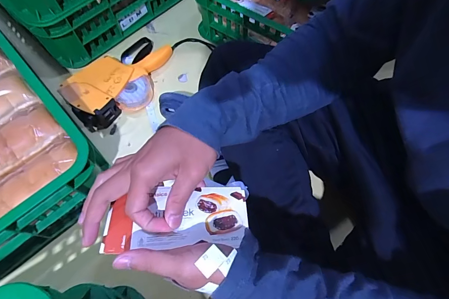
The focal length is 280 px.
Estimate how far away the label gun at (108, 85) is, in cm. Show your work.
Edges: (71, 109), (173, 51)
Actual span ≈ 26.9 cm
Apparent span = √((173 − 71)² + (109 − 51)²) = 117 px
Distance = focal length × actual span / apparent span = 280 × 26.9 / 117 = 64.4 cm
